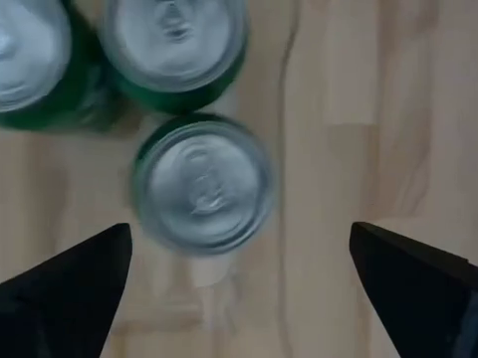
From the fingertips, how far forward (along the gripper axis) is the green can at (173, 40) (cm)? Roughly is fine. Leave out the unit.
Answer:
4
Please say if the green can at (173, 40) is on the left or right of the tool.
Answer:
left
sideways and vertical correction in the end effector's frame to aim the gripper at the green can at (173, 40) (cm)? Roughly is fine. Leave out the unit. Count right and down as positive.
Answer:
[-2, -6]
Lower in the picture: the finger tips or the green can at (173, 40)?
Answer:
the finger tips
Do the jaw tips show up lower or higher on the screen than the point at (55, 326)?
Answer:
higher
